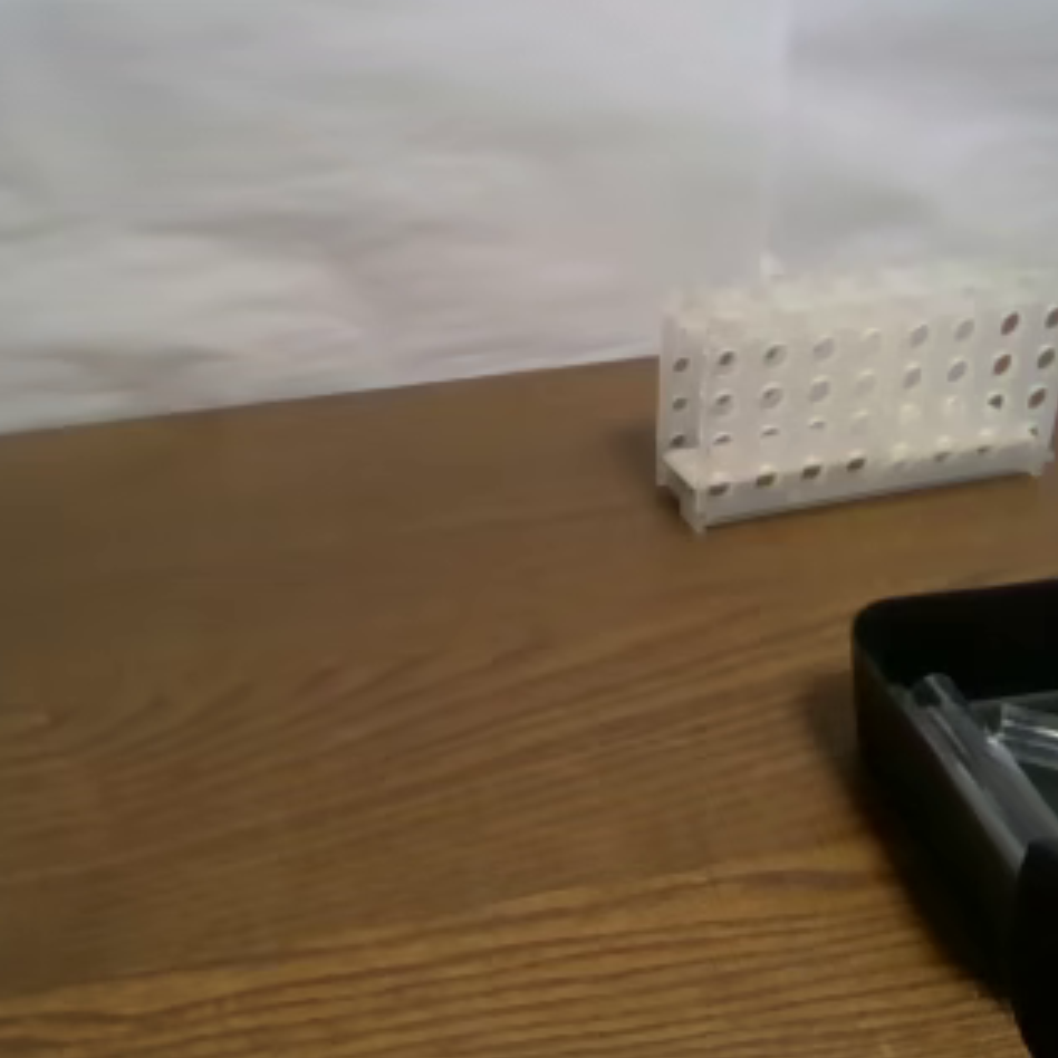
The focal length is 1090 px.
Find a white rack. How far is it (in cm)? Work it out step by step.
Pixel: (862, 386)
Opposite edges: (850, 277), (884, 489)
Apparent size = √((884 - 850)² + (489 - 277)²) = 215 px
True size ≈ 9.8 cm
Depth = focal length · true size / apparent size = 1090 · 9.8 / 215 = 49.7 cm
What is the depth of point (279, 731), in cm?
38.2
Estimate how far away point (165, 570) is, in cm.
48.0
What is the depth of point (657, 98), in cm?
58.3
